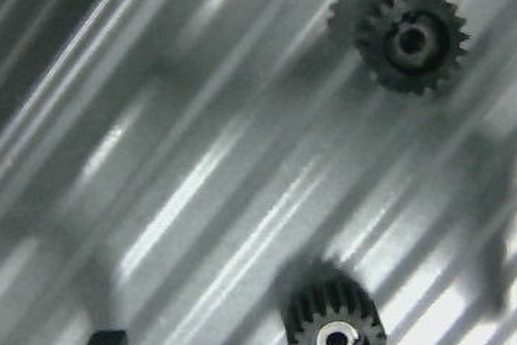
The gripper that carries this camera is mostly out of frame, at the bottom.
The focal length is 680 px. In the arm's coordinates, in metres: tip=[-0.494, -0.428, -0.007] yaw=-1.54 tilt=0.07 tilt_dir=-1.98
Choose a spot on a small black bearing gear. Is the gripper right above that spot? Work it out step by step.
Small black bearing gear: pixel (337, 335)
Where the gripper would land: (329, 342)
Error right in the image ≈ 0.000 m
Error up in the image ≈ 0.008 m
Image right, in the arm's axes = (cos(yaw), sin(yaw)) = (cos(-1.54), sin(-1.54)) = (0.031, -1.000)
Image up, in the arm's axes = (-sin(yaw), cos(yaw)) = (1.000, 0.031)
Move = error right × image right + error up × image up = 0.000 × (0.031, -1.000) + 0.008 × (1.000, 0.031) = (0.008, 0.000) m
New position = tip + move = (-0.494, -0.428) + (0.008, 0.000) = (-0.486, -0.428) m
Length of the move = √(0.008² + 0.000²) = 0.008 m
Lined up (within 0.02 m)? 0.008 < 0.02, so yes
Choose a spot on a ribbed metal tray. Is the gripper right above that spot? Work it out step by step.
Ribbed metal tray: pixel (141, 134)
Where the gripper would land: (329, 342)
Error right in the image ≈ -0.040 m
Error up in the image ≈ 0.053 m
Image right, in the arm's axes = (cos(yaw), sin(yaw)) = (cos(-1.54), sin(-1.54)) = (0.031, -1.000)
Image up, in the arm's axes = (-sin(yaw), cos(yaw)) = (1.000, 0.031)
Move = error right × image right + error up × image up = -0.040 × (0.031, -1.000) + 0.053 × (1.000, 0.031) = (0.052, 0.042) m
New position = tip + move = (-0.494, -0.428) + (0.052, 0.042) = (-0.442, -0.386) m
Length of the move = √(0.052² + 0.042²) = 0.067 m
Lined up (within 0.02 m)? 0.067 ≥ 0.02, so no
